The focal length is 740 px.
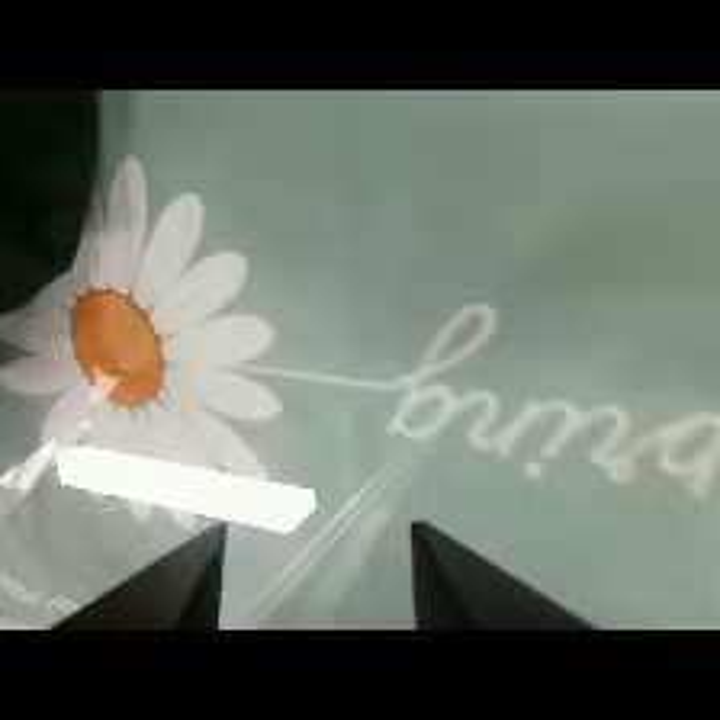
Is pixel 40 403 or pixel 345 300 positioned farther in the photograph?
pixel 40 403

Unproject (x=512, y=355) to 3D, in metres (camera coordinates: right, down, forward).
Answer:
(0.051, -0.011, 0.187)

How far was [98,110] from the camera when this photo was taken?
22.1cm

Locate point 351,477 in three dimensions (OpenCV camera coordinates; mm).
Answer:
(12, 24, 225)

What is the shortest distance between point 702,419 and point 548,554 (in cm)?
5.5

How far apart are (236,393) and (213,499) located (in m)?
0.043

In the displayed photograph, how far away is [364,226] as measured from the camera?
195 mm

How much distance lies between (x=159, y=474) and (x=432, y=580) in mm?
123

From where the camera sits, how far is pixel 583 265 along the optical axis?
0.171 m

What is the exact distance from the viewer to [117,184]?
0.750ft

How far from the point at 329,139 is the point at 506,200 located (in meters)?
0.049

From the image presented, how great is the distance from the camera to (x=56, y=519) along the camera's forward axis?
11.67 inches

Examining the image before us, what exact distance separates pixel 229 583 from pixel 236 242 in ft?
0.405

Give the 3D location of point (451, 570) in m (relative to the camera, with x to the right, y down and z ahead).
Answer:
(0.030, 0.037, 0.160)

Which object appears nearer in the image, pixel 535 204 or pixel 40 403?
pixel 535 204

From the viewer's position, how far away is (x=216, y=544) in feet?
0.585

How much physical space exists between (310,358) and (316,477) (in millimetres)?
39

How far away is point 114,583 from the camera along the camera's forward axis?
30.5cm

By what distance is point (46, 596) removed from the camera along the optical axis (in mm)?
318

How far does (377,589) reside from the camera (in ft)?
0.769
